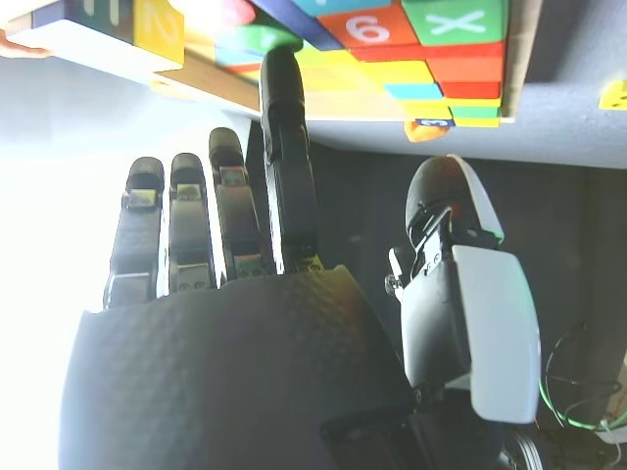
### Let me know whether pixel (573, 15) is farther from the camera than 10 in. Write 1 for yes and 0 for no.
0

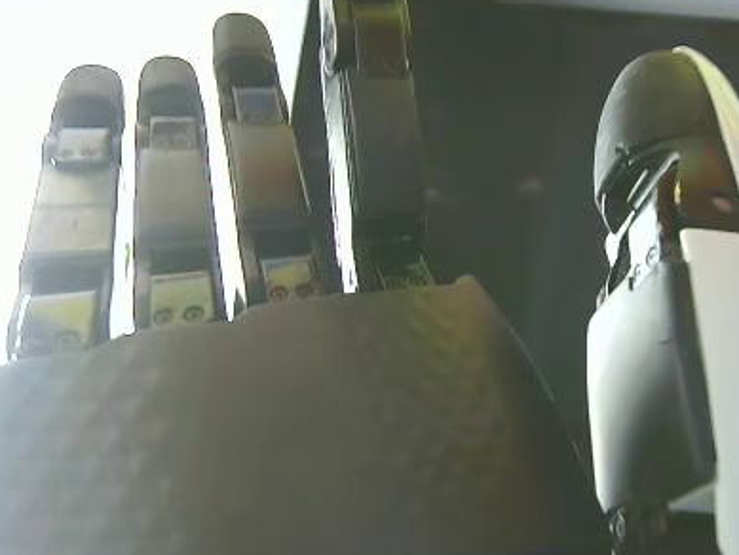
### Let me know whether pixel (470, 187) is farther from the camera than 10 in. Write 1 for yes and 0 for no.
1

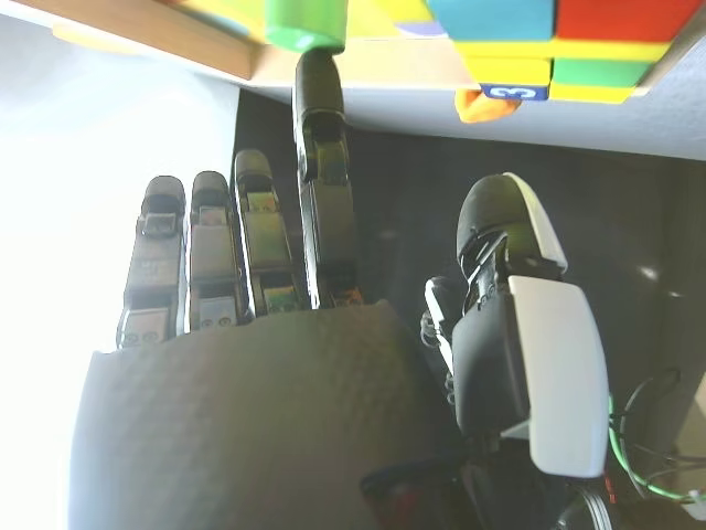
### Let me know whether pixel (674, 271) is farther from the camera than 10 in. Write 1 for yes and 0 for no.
1

